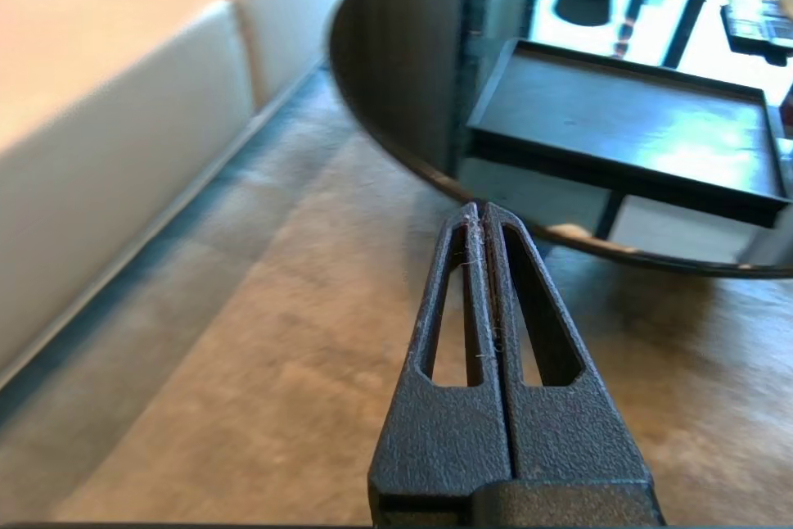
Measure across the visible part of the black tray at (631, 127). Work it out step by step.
True size ≈ 36.8 cm
Endpoints: (482, 92), (780, 162)
Size in the image = √((780 − 482)² + (162 − 92)²) = 306 px
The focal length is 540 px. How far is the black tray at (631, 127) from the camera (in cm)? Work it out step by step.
Depth = focal length × true size / size in the image = 540 × 36.8 / 306 = 64.9 cm
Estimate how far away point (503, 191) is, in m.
0.570
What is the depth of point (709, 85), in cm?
73.7
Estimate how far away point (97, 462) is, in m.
0.780
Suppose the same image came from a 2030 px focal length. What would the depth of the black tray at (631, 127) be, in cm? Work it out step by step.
Depth = focal length × true size / size in the image = 2030 × 36.8 / 306 = 244.1 cm
